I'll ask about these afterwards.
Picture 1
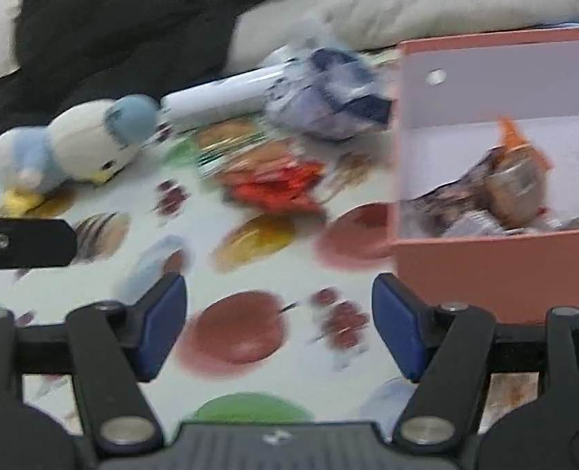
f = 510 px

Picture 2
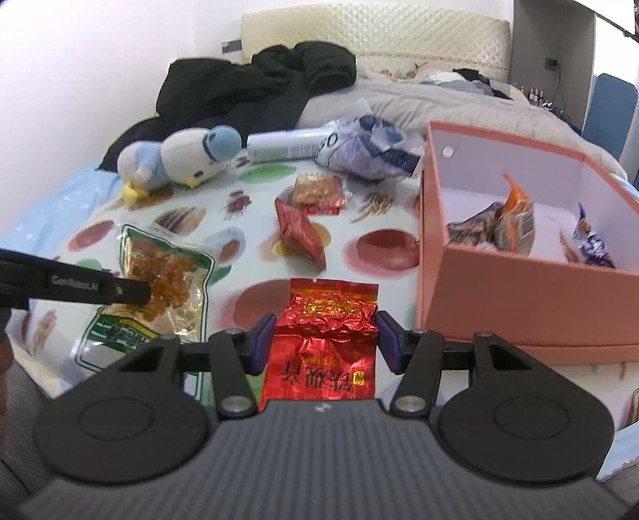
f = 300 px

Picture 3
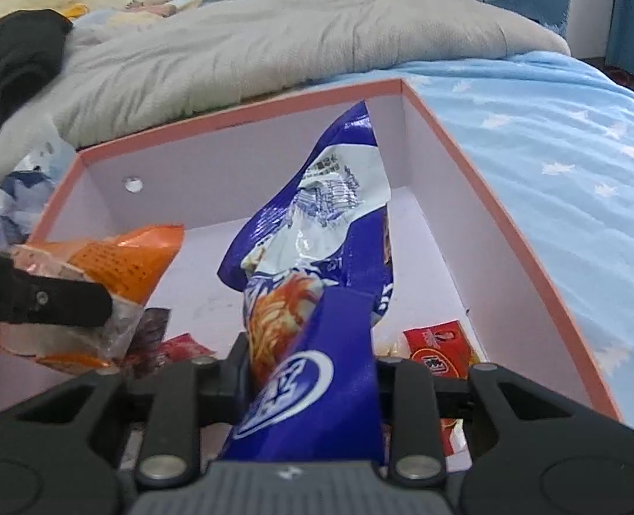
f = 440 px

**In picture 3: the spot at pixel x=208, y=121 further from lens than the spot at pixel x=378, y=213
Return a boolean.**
True

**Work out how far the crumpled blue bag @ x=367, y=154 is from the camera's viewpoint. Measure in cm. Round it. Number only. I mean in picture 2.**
42

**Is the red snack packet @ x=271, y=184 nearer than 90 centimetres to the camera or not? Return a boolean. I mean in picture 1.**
True

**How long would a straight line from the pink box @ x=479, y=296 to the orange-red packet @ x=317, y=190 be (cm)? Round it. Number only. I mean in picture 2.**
32

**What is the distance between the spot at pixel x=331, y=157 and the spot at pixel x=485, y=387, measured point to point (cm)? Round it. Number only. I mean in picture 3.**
10

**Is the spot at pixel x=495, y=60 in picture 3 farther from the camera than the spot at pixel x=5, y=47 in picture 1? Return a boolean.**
False

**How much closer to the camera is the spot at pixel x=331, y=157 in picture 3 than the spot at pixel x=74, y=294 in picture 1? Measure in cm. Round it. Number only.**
36

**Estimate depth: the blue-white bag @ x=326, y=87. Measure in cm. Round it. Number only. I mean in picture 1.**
57

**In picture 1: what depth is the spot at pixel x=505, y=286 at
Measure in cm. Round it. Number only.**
31

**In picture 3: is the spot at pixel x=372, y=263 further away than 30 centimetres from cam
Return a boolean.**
False

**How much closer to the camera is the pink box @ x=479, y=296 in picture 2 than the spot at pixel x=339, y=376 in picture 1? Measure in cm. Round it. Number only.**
20

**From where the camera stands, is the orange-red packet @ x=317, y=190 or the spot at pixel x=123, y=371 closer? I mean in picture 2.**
spot at pixel x=123, y=371

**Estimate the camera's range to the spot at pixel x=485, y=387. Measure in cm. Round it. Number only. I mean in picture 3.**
8

